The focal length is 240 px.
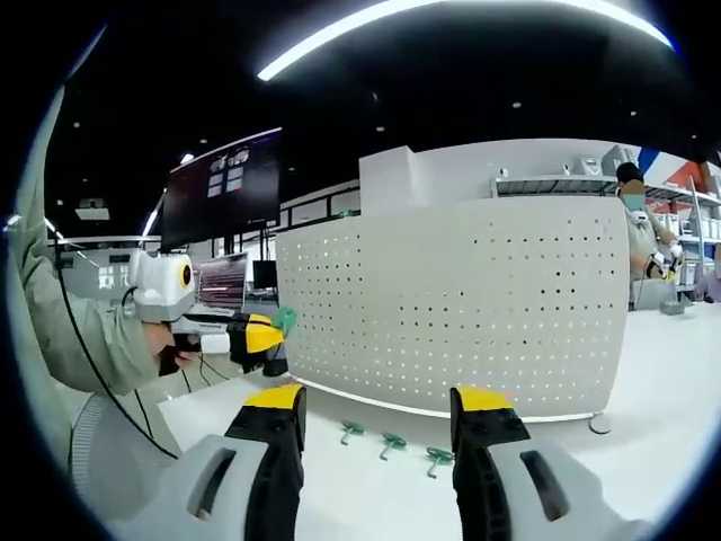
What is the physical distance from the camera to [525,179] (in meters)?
1.825

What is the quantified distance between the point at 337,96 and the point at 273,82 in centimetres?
70.6

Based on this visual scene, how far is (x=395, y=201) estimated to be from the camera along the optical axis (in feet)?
9.246

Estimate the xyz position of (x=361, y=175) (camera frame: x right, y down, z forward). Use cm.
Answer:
(-15.8, -139.5, 305.6)

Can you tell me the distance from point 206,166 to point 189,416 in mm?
822

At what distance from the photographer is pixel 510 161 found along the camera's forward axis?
2.242 metres

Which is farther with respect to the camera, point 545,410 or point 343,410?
point 343,410

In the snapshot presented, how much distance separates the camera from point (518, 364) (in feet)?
1.000

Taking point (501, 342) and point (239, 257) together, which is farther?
point (239, 257)

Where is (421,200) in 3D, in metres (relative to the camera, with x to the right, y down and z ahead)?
(0.610, -0.958, 2.812)

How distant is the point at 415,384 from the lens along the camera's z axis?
39.3cm

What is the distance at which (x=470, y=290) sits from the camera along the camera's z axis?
0.340m

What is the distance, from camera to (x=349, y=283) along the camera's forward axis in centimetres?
44.4

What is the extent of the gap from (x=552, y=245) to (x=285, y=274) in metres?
0.534

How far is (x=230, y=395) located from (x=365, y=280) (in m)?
0.417

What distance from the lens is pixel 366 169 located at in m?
3.009

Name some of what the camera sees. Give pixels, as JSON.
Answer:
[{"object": "bench", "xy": [665, 395]}]

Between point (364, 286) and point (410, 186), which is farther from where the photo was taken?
point (410, 186)
